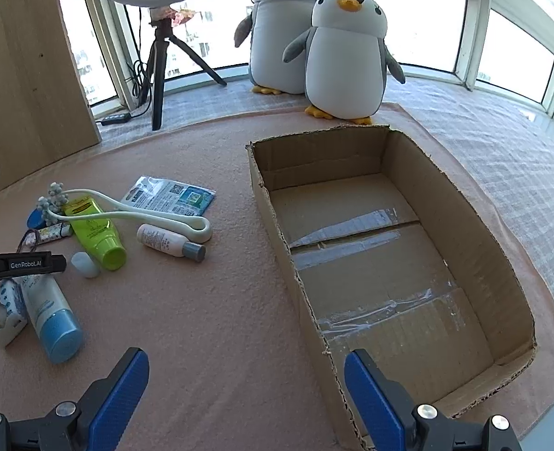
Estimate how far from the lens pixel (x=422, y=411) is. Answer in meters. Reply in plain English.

It's roughly 0.066 m from the lens.

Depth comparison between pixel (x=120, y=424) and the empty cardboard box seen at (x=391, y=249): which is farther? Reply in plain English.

The empty cardboard box seen at (x=391, y=249).

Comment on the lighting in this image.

Bright daylight comes through the windows, which look washed out, while the table is evenly lit.

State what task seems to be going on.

Probably packing small items into a box.

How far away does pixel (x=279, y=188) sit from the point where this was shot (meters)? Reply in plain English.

Maybe 0.302 m.

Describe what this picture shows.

An empty open cardboard box sits on a cloth-covered table beside a cluster of small items such as tubes, a bottle and a packet, with robot grippers in the foreground and two penguin plush toys by the windows behind.

